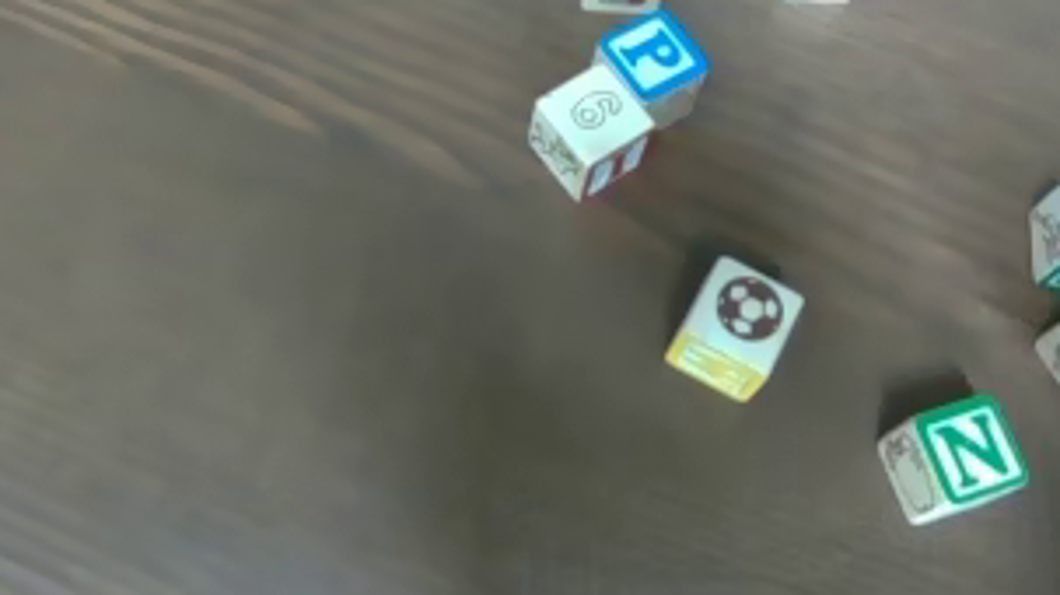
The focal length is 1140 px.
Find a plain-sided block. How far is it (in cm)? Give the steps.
Pixel: (739, 323)
Edges: (709, 381), (761, 278)
Size in the image = sqrt((761 - 709)**2 + (381 - 278)**2) = 115 px
Physical size ~ 3.7 cm
Distance = focal length * physical size / size in the image = 1140 * 3.7 / 115 = 36.7 cm
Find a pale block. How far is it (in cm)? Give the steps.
Pixel: (592, 120)
Edges: (543, 163), (636, 101)
Size in the image = sqrt((636 - 543)**2 + (163 - 101)**2) = 112 px
Physical size ~ 3.9 cm
Distance = focal length * physical size / size in the image = 1140 * 3.9 / 112 = 39.7 cm
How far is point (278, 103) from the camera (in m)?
0.409
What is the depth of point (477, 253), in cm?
39.0
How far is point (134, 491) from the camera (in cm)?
34.6
